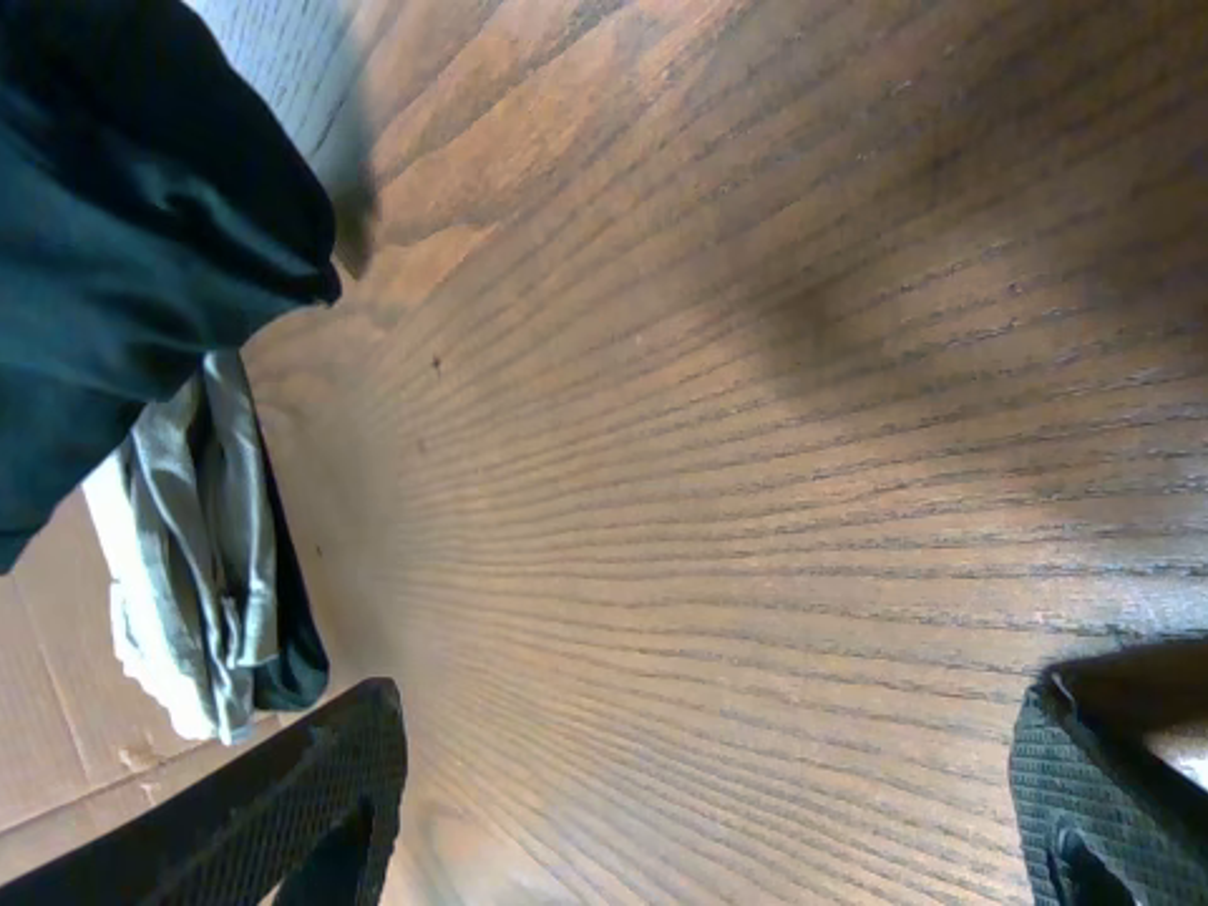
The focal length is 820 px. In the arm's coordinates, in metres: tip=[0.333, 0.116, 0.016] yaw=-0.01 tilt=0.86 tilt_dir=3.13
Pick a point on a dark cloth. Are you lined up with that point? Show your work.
Dark cloth: pixel (124, 215)
Where the gripper would land, going straight down: (878, 643)
Error right in the image ≈ -0.173 m
Error up in the image ≈ 0.043 m
Image right, in the arm's axes = (cos(yaw), sin(yaw)) = (cos(-0.01), sin(-0.01)) = (1.000, -0.010)
Image up, in the arm's axes = (-sin(yaw), cos(yaw)) = (0.010, 1.000)
Move = error right * image right + error up * image up = -0.173 * (1.000, -0.010) + 0.043 * (0.010, 1.000) = (-0.173, 0.045) m
New position = tip + move = (0.333, 0.116) + (-0.173, 0.045) = (0.160, 0.161) m
Distance to move = sqrt((-0.173)^2 + 0.045^2) = 0.179 m
Lined up (within 0.02 m)? 0.179 >= 0.02, so no
